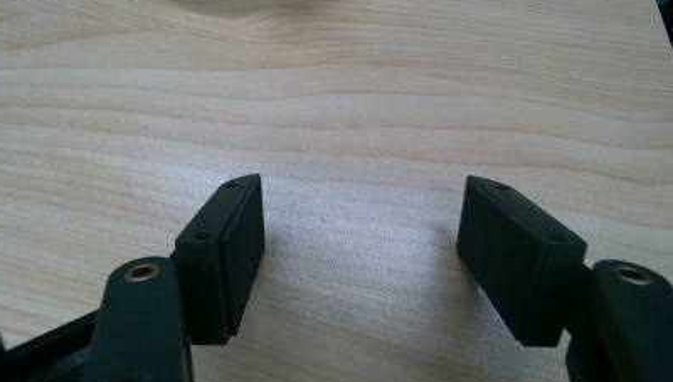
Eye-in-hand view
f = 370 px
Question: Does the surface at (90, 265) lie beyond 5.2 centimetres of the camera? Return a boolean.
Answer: true

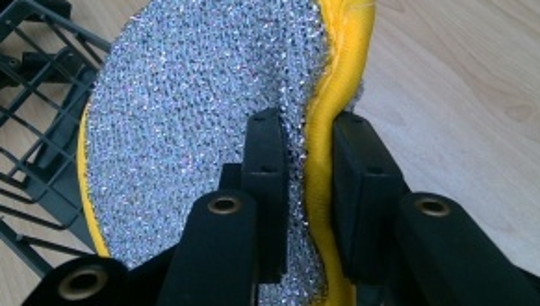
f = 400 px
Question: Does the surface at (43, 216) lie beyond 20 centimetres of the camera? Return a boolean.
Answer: true

